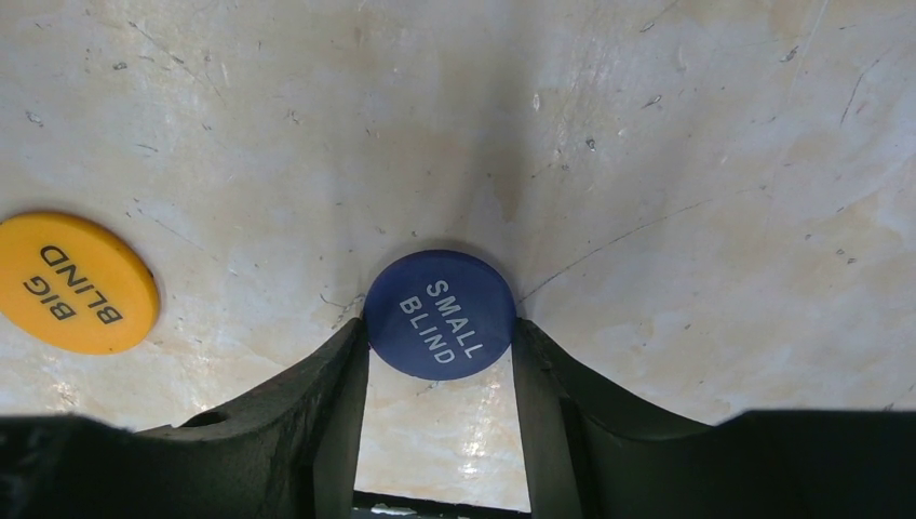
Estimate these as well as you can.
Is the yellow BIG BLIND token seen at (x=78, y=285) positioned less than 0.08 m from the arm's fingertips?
no
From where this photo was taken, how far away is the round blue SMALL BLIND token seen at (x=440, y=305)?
The camera is 0.138 m from the round blue SMALL BLIND token seen at (x=440, y=305).
